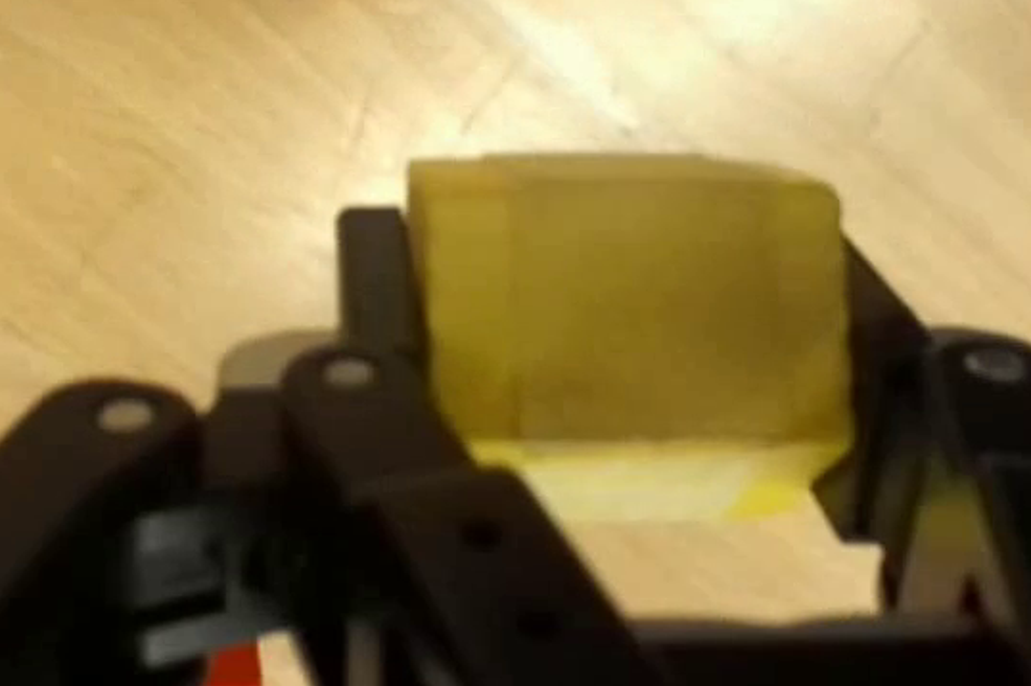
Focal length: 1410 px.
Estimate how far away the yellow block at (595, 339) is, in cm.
14.1
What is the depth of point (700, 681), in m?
0.090
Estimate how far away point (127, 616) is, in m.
0.115
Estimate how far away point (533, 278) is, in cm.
13.7
